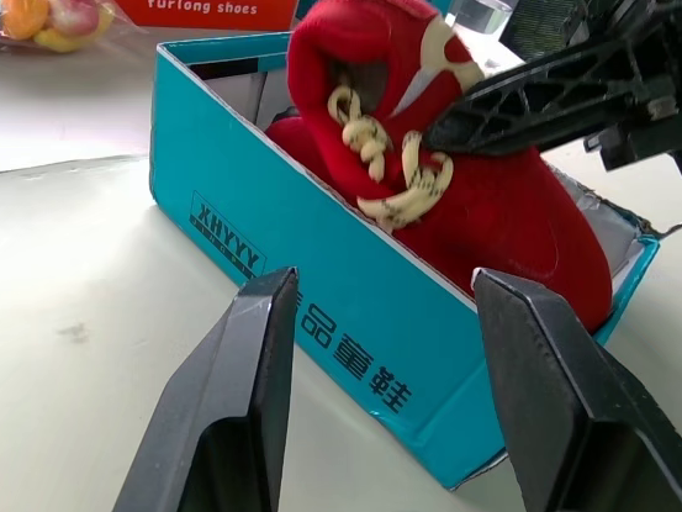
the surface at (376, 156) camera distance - 168 mm
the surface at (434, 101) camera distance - 164 mm
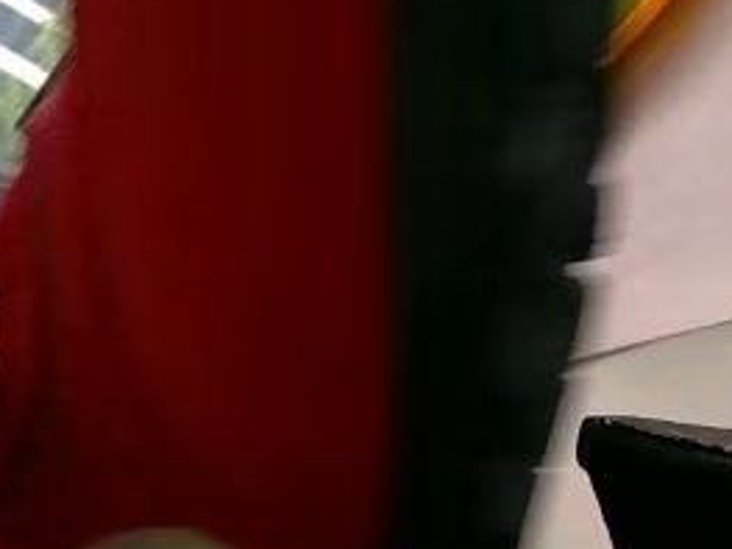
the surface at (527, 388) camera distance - 89 mm
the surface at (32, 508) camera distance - 98 mm
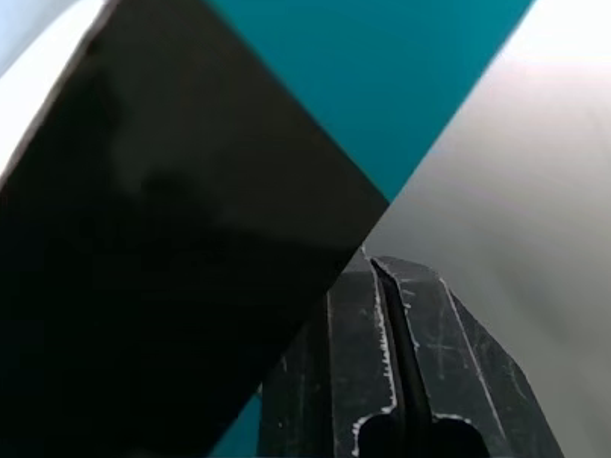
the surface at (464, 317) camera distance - 72 mm
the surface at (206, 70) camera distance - 61 mm
